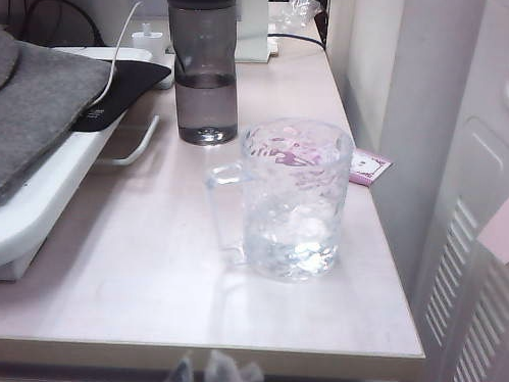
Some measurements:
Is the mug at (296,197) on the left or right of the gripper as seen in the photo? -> The lateral correction needed for the mug at (296,197) is to the right.
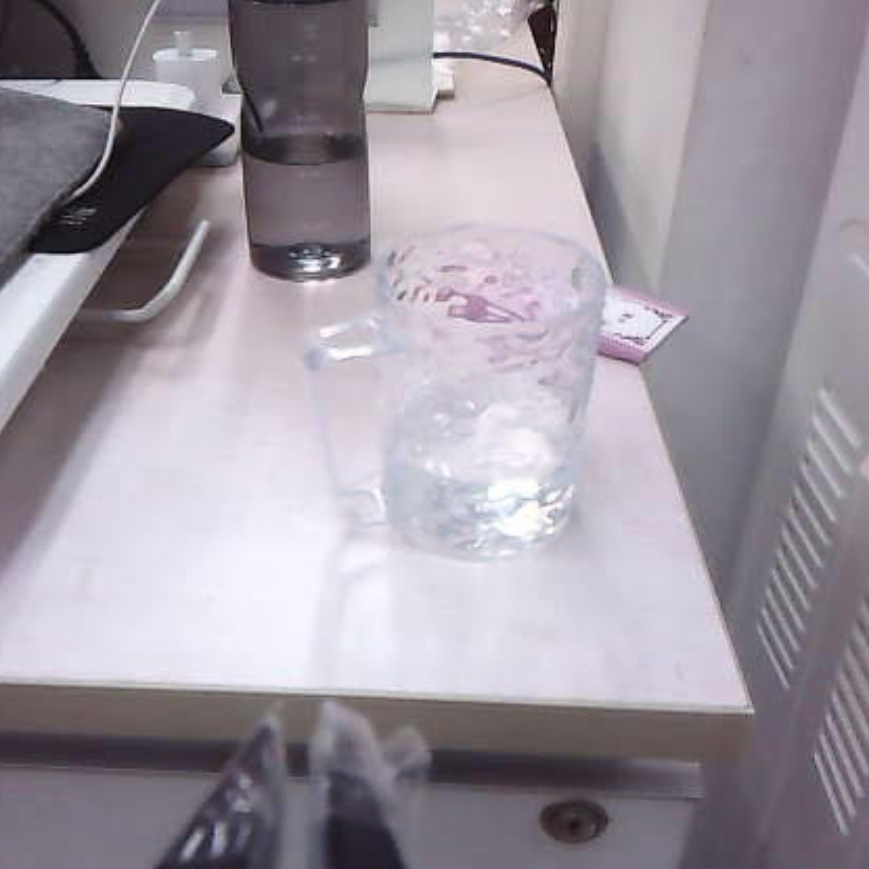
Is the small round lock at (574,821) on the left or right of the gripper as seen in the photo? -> The lateral correction needed for the small round lock at (574,821) is to the right.
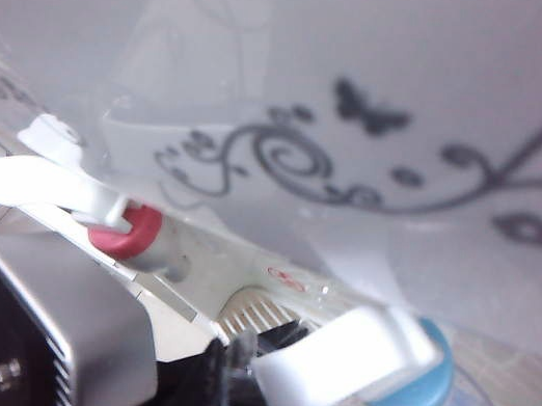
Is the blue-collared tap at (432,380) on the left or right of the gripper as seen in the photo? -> The lateral correction needed for the blue-collared tap at (432,380) is to the right.
